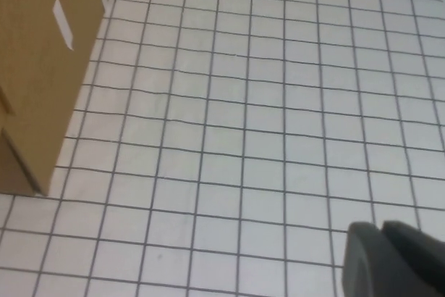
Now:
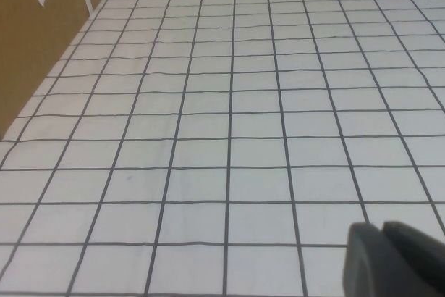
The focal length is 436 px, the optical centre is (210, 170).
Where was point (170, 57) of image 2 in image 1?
[188, 98]
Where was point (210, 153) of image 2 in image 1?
[223, 236]
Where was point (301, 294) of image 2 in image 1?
out of view
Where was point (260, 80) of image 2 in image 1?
[267, 146]
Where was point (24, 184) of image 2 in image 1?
[75, 253]
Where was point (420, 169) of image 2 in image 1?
hidden
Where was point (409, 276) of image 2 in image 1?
on the gripper
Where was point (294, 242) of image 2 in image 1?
out of view
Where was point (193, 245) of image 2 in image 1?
out of view
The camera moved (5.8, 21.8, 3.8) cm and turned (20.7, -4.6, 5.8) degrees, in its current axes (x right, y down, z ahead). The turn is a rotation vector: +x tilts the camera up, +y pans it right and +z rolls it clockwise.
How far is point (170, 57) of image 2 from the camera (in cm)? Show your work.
Same point in image 1: (188, 98)
Lens distortion: small
Corrected for the turn = (188, 98) rotated by (-20.7, 4.6, -5.8) degrees = (224, 258)
Parallax in y = 258 - 57 = 201 px
Pixels from centre = 258 - 170 = 88 px
Depth = (focal length * move down - pixels from centre * move ahead) / parallax = (436 * 21.8 - 88 * 3.8) / 201 = (9504.8 - 334.4) / 201 = 9170.4 / 201 = 45.6 cm
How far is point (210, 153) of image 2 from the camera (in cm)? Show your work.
Same point in image 1: (223, 236)
Lens distortion: small
Corrected for the turn = (223, 236) rotated by (-20.7, 4.6, -5.8) degrees = (279, 412)
Parallax in y = 412 - 153 = 259 px
Pixels from centre = 412 - 170 = 242 px
Depth = (focal length * move down - pixels from centre * move ahead) / parallax = (436 * 21.8 - 242 * 3.8) / 259 = (9504.8 - 919.6) / 259 = 8585.2 / 259 = 33.1 cm
